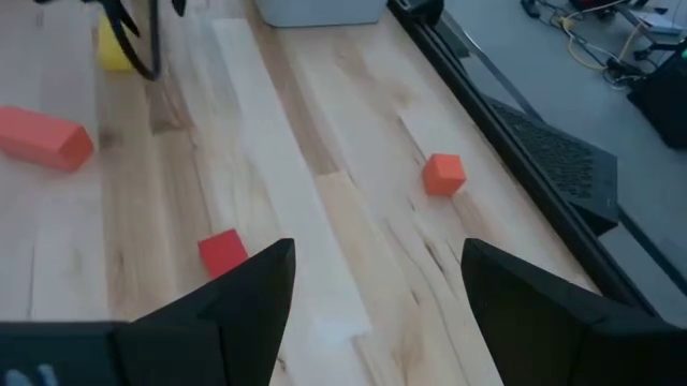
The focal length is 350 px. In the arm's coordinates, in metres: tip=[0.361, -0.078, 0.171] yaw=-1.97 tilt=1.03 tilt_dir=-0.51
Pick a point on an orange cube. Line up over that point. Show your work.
Orange cube: pixel (444, 175)
Spot straight below the gripper: (321, 371)
Gap right in the image ≈ 0.107 m
Gap up in the image ≈ 0.168 m
Image right, in the arm's axes = (cos(yaw), sin(yaw)) = (cos(-1.97), sin(-1.97)) = (-0.389, -0.921)
Image up, in the arm's axes = (-sin(yaw), cos(yaw)) = (0.921, -0.389)
Move = gap right * image right + gap up * image up = 0.107 * (-0.389, -0.921) + 0.168 * (0.921, -0.389) = (0.113, -0.164) m
New position = tip + move = (0.361, -0.078) + (0.113, -0.164) = (0.474, -0.242) m
Distance to move = sqrt(0.113^2 + (-0.164)^2) = 0.199 m
Lined up before moving (within 0.02 m)? 0.199 >= 0.02, so no
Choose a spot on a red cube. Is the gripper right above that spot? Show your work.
Red cube: pixel (223, 254)
Spot straight below the gripper: (321, 371)
Gap right in the image ≈ -0.080 m
Gap up in the image ≈ 0.074 m
Image right, in the arm's axes = (cos(yaw), sin(yaw)) = (cos(-1.97), sin(-1.97)) = (-0.389, -0.921)
Image up, in the arm's axes = (-sin(yaw), cos(yaw)) = (0.921, -0.389)
Move = gap right * image right + gap up * image up = -0.080 * (-0.389, -0.921) + 0.074 * (0.921, -0.389) = (0.099, 0.045) m
New position = tip + move = (0.361, -0.078) + (0.099, 0.045) = (0.460, -0.033) m
Distance to move = sqrt(0.099^2 + 0.045^2) = 0.109 m
Lined up (within 0.02 m)? 0.109 >= 0.02, so no
